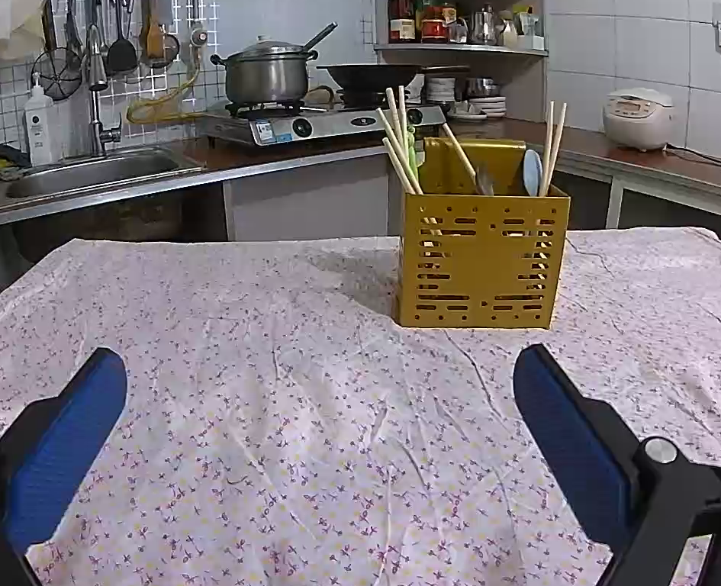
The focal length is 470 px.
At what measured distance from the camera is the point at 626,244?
613 mm

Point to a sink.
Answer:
(89,177)

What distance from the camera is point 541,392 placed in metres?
0.102

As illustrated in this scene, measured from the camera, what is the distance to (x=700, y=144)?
1364 mm

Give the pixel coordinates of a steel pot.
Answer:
[265,74]

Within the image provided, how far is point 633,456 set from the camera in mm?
73

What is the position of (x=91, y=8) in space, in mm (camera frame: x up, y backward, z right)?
(833, -1054, -807)

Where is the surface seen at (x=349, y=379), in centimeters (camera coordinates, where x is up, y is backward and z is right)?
(-6.9, -37.2, -0.8)

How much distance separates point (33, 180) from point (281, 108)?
28.92 inches

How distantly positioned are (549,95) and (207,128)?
1.435 metres

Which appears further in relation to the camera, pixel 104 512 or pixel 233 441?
pixel 233 441

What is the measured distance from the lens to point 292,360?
0.391 metres

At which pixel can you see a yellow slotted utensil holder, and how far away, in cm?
[482,257], 41.5 cm

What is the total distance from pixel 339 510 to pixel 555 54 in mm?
2023

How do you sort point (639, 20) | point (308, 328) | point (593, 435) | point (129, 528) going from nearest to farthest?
point (593, 435) → point (129, 528) → point (308, 328) → point (639, 20)

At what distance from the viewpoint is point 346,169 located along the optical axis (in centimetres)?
132.0

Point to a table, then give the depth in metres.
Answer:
(242, 497), 0.261 metres

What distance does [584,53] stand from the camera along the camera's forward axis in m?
1.601

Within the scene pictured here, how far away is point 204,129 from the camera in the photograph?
141.1cm

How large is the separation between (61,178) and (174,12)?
0.681m

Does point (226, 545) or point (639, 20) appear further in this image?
point (639, 20)
